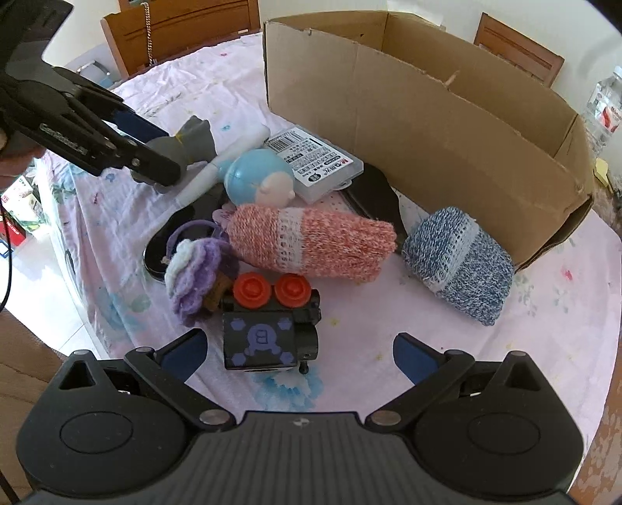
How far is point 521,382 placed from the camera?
6.4cm

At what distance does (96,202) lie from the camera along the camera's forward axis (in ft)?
0.704

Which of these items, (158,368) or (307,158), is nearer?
(158,368)

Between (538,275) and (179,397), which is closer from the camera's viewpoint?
(179,397)

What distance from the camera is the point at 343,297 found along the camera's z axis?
179mm

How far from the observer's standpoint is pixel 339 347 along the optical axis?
0.537 ft

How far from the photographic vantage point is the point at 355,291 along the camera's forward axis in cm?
18.1

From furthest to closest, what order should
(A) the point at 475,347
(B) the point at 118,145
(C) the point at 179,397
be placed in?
(A) the point at 475,347
(B) the point at 118,145
(C) the point at 179,397

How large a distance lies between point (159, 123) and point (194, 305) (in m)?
0.252

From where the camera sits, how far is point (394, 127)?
0.594 ft

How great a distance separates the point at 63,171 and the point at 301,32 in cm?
29.7

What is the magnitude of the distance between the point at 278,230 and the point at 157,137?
0.142 m

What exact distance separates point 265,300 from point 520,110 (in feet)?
1.177

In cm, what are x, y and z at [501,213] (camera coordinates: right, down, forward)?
(13.3, -3.5, 15.6)

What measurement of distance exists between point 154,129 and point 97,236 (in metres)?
0.102

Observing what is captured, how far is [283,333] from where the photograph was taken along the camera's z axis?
0.454ft

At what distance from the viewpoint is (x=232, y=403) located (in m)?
0.145

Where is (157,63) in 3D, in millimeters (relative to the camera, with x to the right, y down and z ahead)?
(-264, -373, 386)

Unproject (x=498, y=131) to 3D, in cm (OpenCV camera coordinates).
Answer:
(11.1, -7.6, 12.2)

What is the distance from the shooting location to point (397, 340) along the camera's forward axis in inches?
4.97

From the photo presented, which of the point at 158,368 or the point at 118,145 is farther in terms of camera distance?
the point at 118,145

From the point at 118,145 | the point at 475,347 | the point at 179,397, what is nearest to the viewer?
the point at 179,397

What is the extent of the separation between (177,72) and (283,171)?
0.349 metres
